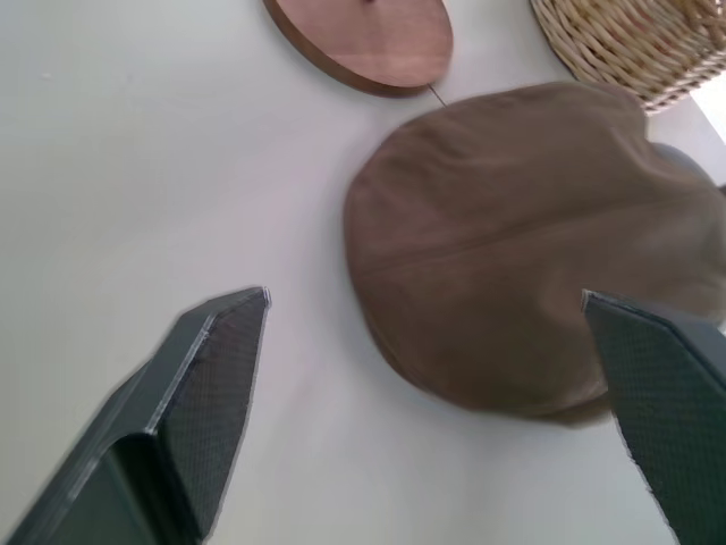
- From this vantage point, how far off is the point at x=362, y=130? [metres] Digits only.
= 0.305
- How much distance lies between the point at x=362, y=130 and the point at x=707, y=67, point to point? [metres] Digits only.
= 0.319
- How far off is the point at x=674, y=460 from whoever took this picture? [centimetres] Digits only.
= 7.1
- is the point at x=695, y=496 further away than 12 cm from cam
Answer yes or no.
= No.
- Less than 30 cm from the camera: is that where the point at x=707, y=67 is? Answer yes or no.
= No.
